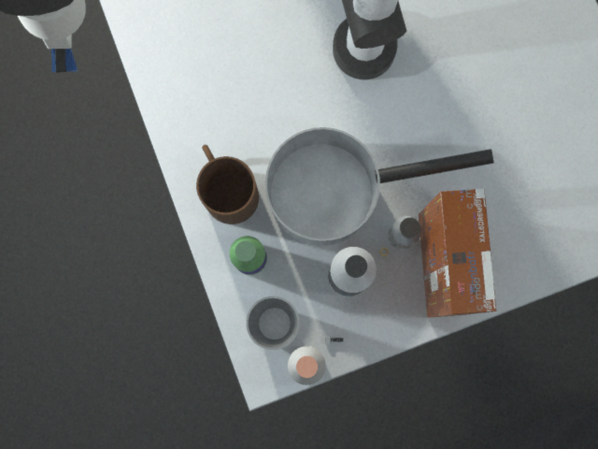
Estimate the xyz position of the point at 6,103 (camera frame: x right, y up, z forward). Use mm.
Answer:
(-771, 319, 2287)

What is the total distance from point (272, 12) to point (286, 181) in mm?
281

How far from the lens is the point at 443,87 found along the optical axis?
54.99 inches

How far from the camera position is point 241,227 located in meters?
1.369

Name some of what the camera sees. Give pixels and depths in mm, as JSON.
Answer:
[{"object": "cup", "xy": [272, 323], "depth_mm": 1346}, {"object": "bottle", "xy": [306, 365], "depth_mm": 1206}]

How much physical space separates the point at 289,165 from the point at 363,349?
12.24 inches

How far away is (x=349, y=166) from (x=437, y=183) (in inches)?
5.58

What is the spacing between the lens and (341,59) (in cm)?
136.7

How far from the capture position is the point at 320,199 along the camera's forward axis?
1370 millimetres

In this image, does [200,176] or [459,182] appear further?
[459,182]

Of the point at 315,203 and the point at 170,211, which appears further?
the point at 170,211

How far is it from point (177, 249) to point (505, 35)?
1.115 meters

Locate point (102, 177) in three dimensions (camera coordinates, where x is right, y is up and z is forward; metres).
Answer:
(-0.512, 0.123, 2.261)

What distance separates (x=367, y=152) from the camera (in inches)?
50.75

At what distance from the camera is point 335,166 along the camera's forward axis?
1377 mm

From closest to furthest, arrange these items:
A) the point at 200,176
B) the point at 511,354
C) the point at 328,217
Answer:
the point at 200,176, the point at 328,217, the point at 511,354

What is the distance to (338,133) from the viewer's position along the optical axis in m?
1.299

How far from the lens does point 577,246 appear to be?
1.364 m
